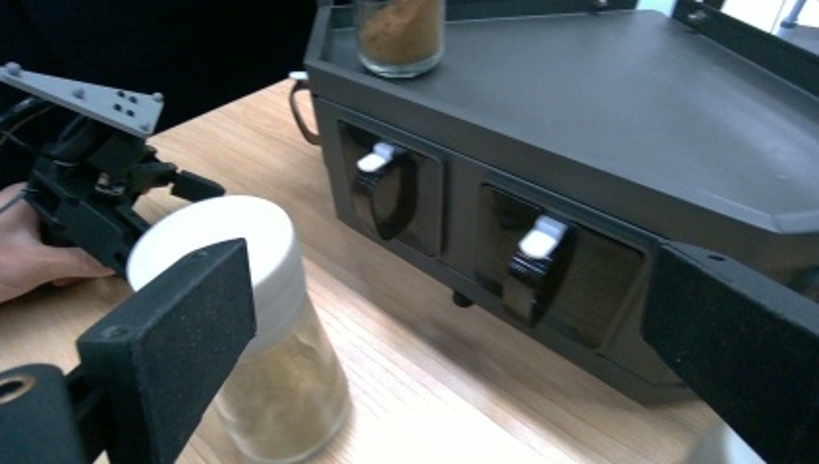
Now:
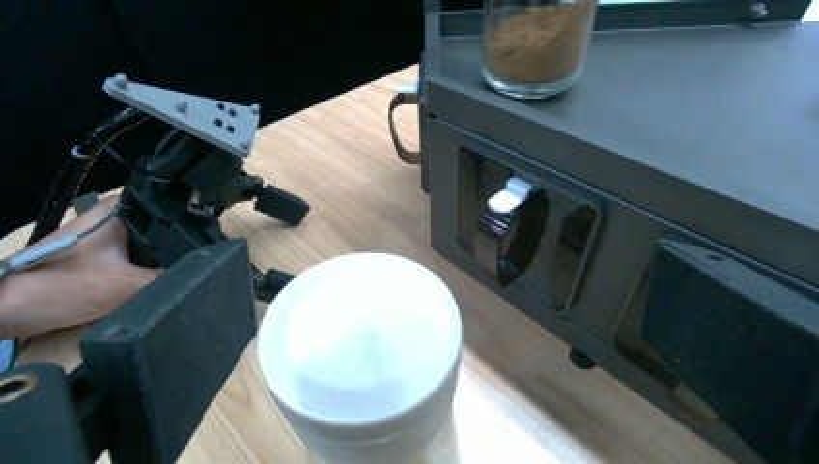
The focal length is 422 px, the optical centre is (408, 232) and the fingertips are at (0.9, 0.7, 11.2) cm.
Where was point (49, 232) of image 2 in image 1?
out of view
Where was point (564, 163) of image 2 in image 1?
[414, 126]
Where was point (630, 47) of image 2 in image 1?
[496, 33]
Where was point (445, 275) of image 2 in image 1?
[349, 241]
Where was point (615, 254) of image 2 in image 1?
[461, 199]
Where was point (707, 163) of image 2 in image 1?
[526, 120]
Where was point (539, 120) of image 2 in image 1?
[394, 93]
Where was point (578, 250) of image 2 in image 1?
[434, 199]
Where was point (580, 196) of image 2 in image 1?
[428, 152]
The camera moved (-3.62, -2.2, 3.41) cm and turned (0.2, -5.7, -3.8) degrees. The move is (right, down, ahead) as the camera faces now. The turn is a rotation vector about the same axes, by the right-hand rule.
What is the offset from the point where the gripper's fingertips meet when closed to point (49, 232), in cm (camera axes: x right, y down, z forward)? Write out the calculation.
Match in image 1: out of view, so can't triangulate
Depth: about 24.9 cm
Right of the camera: about -21.5 cm
Down from the camera: about 0.0 cm
Offset = (right, down, depth) - fingertips = (-21.5, 0.0, 24.9) - (0.9, 0.7, 11.2) = (-22.4, -0.7, 13.7) cm
Between the fingers? no
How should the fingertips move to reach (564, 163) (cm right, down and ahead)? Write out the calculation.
Match in image 1: (414, 126)
Lens distortion: small
Without the rotation = (414, 126) rotated by (-0.2, 5.7, 3.8) degrees = (463, 129)
Parallax in x = 463 - 564 = -101 px
Pixels from centre = 463 - 408 = 55 px
Depth = (focal length * move right - pixels from centre * move ahead) / parallax = (422 * (-3.62) - 55 * 3.41) / (-101) = (-1527.64 - 187.55) / (-101) = -1715.19 / (-101) = 17.0 cm
Right of the camera = (x - centre x) * depth / focal length = (564 - 408) * 17.0 / 422 = 6.3 cm
Down from the camera = (y - centre y) * depth / focal length = (163 - 232) * 17.0 / 422 = -2.8 cm
Offset = (right, down, depth) - fingertips = (6.3, -2.8, 17.0) - (0.9, 0.7, 11.2) = (5.4, -3.5, 5.8) cm
Between the fingers? no
